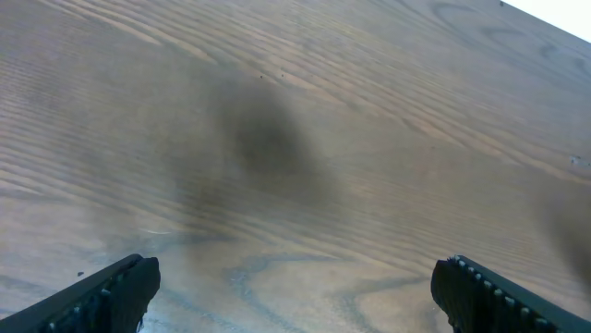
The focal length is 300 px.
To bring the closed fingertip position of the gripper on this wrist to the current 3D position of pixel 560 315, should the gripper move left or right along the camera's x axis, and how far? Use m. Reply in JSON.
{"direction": "right", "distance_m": 0.054}

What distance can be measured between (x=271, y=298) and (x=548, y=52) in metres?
0.652

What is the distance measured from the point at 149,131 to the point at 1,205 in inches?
4.94

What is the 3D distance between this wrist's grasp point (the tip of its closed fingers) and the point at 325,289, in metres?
0.219

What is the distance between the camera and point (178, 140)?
0.298 metres

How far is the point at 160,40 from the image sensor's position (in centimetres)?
32.7

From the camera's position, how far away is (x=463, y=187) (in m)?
0.387

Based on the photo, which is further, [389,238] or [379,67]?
[379,67]

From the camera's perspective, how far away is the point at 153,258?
0.814ft

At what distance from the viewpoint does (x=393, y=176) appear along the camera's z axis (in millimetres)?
361

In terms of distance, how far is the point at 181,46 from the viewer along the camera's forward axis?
33.2cm

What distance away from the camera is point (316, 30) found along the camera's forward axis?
0.397 m

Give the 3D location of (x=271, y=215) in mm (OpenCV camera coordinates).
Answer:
(-26, 48, 302)

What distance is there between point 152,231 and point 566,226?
536 mm

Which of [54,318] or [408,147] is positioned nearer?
[54,318]

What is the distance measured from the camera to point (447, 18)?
1.608ft

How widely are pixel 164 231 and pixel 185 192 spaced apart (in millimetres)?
39

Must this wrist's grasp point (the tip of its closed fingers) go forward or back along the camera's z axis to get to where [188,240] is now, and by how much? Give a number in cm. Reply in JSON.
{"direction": "forward", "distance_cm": 17.7}

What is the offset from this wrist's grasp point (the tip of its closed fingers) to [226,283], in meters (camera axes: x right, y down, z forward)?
(-0.063, 0.071, 0.174)

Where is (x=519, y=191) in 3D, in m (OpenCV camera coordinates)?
(0.311, 0.034, 0.416)

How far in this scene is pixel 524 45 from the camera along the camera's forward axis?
20.94 inches

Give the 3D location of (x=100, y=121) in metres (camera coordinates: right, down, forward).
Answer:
(-0.187, -0.043, 0.281)

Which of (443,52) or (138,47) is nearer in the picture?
(138,47)

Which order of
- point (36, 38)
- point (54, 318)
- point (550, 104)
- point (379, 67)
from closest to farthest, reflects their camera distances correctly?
1. point (54, 318)
2. point (36, 38)
3. point (379, 67)
4. point (550, 104)

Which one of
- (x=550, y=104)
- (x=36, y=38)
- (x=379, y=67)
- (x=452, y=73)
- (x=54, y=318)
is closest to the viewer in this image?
(x=54, y=318)

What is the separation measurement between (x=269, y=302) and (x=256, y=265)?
0.113 feet

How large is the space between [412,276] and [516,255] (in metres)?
0.164
